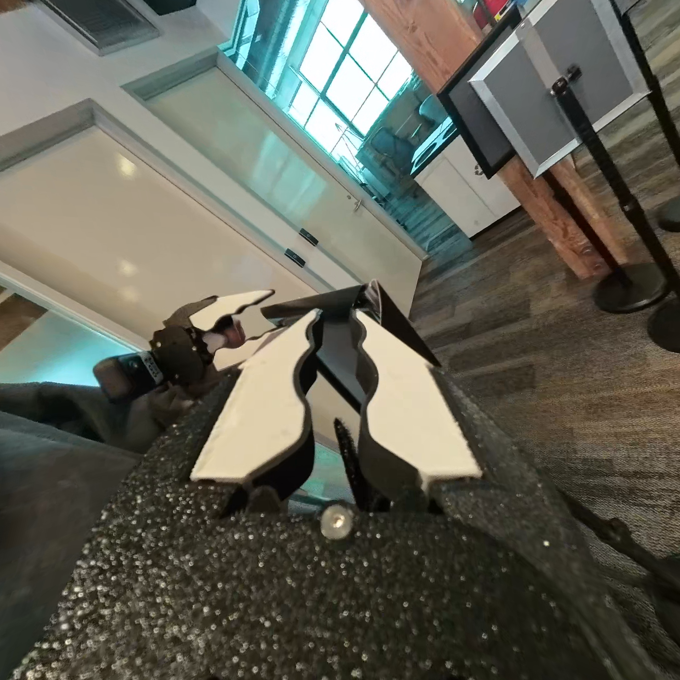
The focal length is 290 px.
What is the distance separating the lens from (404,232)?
110.33 inches

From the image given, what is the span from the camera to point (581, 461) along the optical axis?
102.1 cm

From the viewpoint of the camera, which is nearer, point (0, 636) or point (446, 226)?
point (0, 636)

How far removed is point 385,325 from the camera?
0.161 m

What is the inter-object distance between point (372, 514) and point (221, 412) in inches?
1.88

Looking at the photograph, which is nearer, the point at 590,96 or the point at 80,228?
the point at 590,96

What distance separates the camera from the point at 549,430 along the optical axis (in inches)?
45.73

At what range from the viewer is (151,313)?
1.419m

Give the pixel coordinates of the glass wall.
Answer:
(121, 235)

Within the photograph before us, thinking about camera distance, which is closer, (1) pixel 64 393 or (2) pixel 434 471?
(2) pixel 434 471

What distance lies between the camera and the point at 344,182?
2594 millimetres

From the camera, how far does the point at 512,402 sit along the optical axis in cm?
135.1

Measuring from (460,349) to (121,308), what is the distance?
188.2cm

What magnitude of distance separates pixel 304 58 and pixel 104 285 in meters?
5.668

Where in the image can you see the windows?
(346,73)

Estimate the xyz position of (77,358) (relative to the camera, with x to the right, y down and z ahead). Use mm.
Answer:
(-1141, 82, 1237)

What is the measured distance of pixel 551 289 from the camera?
5.033 feet

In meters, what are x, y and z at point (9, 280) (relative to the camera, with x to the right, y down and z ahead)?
(-1.283, -0.230, 1.106)

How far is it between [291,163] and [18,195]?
168.0 centimetres
